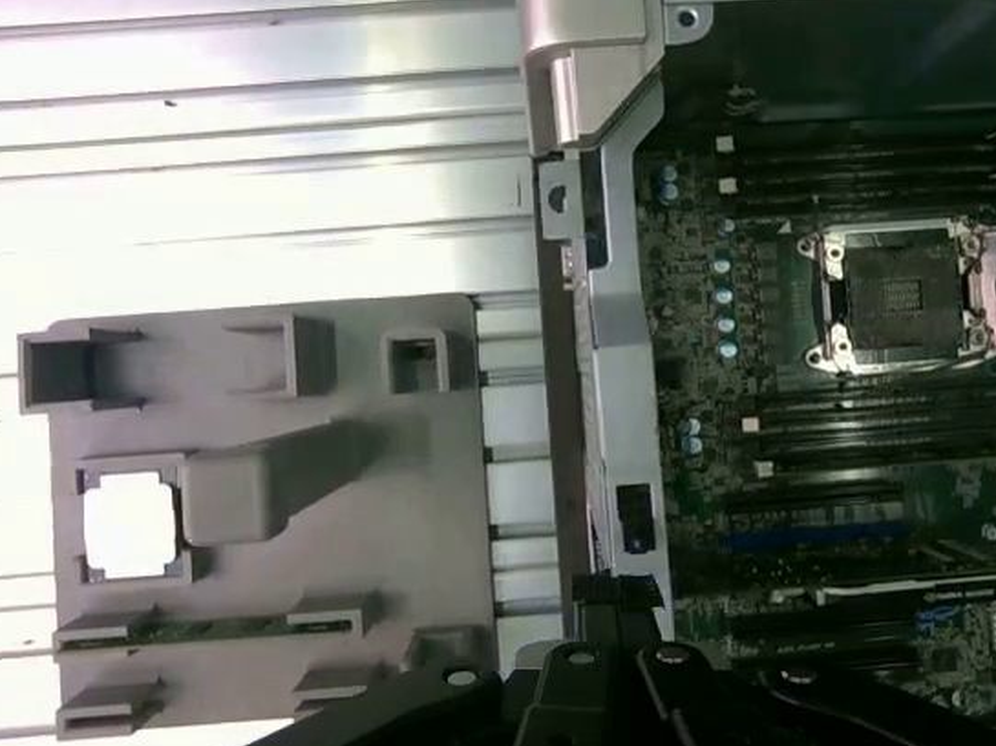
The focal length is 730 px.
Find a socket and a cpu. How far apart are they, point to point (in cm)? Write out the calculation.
Socket: pixel (896, 286), depth ≈ 36.1 cm
Cpu: pixel (128, 531), depth ≈ 34.7 cm
Difference in the image plane ≈ 39.6 cm
Depth difference = 36.1 − 34.7 = 1.4 cm
Straight-line distance = √(difference in the image plane² + depth difference²) = √(39.6² + 1.4²) = 39.6 cm
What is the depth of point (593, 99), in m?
0.21
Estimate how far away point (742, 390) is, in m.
0.36
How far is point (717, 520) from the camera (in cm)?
35.7
